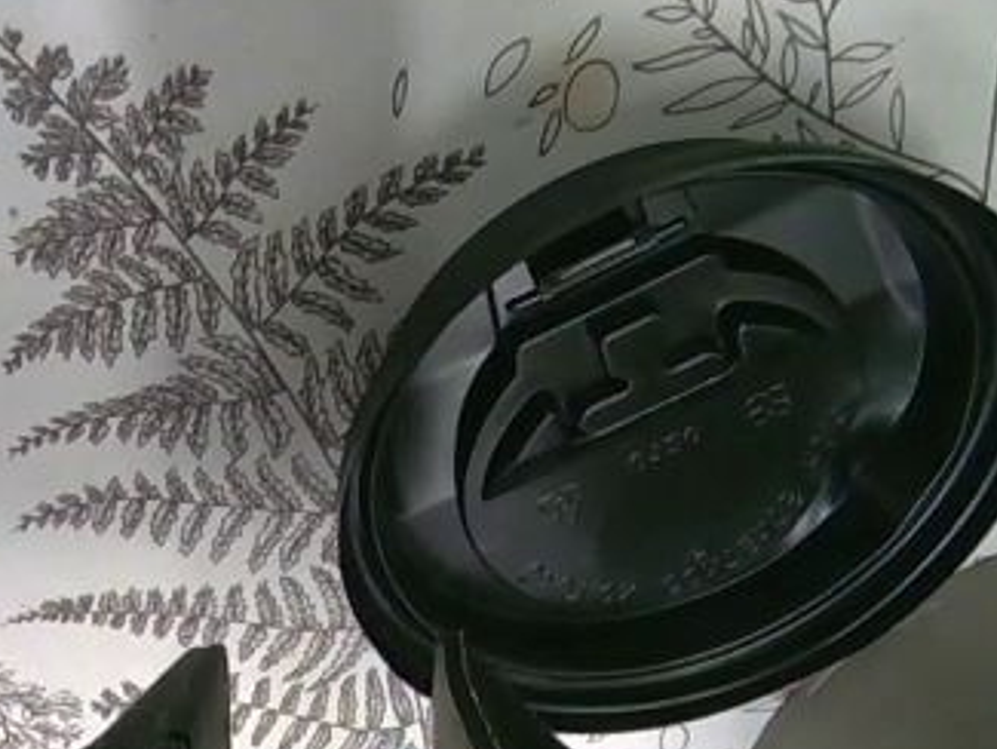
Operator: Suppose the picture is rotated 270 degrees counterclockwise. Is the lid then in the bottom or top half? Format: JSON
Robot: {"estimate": "bottom"}
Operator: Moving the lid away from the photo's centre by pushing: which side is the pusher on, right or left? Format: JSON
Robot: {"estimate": "left"}
